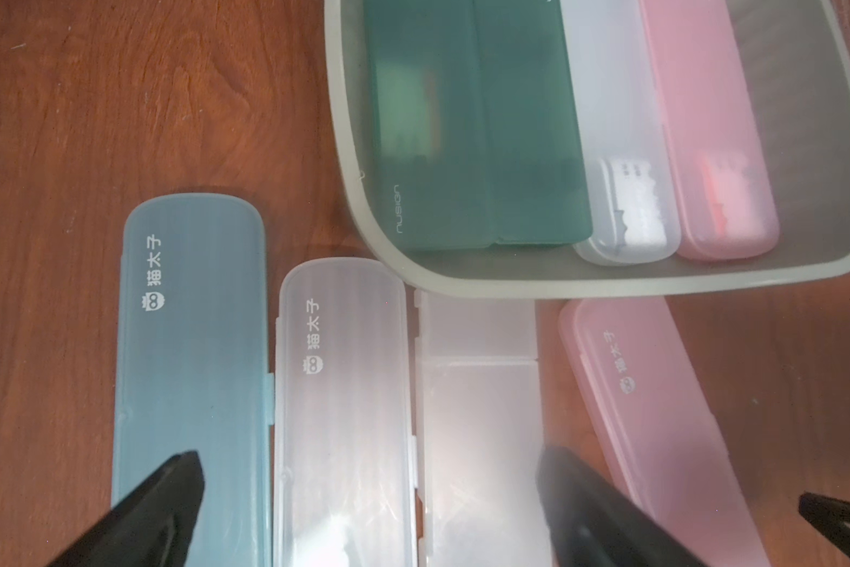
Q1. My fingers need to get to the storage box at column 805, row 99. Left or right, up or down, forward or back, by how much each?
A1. Right 0.310m / up 0.065m / forward 0.217m.

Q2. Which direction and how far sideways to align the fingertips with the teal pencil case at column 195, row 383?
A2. Left 0.095m.

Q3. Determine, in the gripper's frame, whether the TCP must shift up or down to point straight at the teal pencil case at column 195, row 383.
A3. Down.

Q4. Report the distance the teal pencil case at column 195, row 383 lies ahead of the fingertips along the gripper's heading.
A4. 0.082m.

